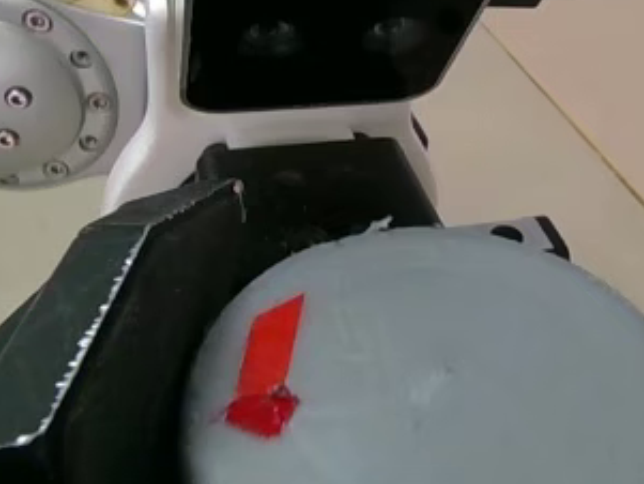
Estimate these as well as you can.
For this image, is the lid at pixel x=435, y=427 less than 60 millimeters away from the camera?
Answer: no
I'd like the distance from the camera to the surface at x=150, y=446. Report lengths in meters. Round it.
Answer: 0.07 meters
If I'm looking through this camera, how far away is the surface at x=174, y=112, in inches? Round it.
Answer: 6 inches
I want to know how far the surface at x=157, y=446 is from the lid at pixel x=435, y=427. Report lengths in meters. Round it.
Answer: 0.02 meters
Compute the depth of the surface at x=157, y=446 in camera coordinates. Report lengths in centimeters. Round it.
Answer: 7 centimeters
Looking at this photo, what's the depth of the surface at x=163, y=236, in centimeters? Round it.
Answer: 8 centimeters
